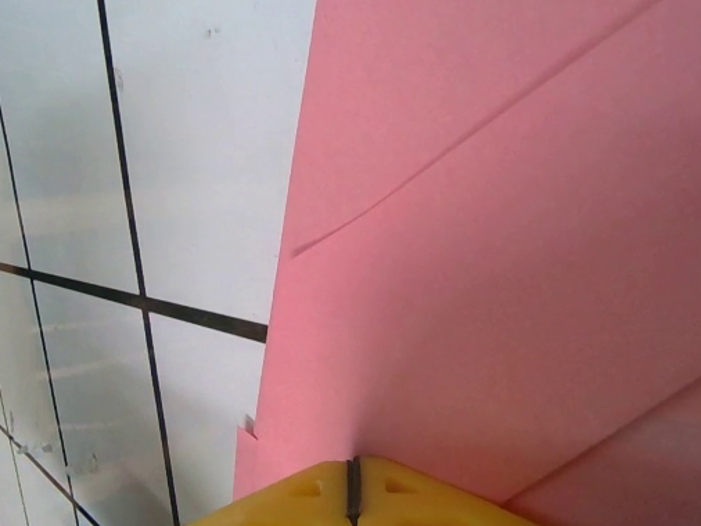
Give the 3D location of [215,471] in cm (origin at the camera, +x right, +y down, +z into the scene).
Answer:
(-3.3, 5.2, 13.2)

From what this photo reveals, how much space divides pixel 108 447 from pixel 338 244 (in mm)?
143

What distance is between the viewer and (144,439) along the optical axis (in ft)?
0.528

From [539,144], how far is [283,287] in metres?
0.054

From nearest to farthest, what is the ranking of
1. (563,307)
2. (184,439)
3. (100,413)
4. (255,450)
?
(563,307), (255,450), (184,439), (100,413)

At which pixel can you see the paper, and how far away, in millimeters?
(524, 229), 66 millimeters

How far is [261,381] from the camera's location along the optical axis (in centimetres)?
11.2

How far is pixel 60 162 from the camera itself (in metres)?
0.169

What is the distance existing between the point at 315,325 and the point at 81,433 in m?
0.154

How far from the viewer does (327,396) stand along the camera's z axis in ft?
0.319

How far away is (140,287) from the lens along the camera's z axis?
0.144 meters

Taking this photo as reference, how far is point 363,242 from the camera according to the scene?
0.280ft

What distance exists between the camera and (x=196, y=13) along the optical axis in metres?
0.106

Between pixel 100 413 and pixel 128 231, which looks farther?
pixel 100 413

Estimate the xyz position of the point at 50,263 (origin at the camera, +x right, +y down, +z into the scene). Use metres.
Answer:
(-0.107, 0.000, 0.193)

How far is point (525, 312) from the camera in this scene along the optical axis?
0.223 ft

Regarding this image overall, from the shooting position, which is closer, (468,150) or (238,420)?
(468,150)

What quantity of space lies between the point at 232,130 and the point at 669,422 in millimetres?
85
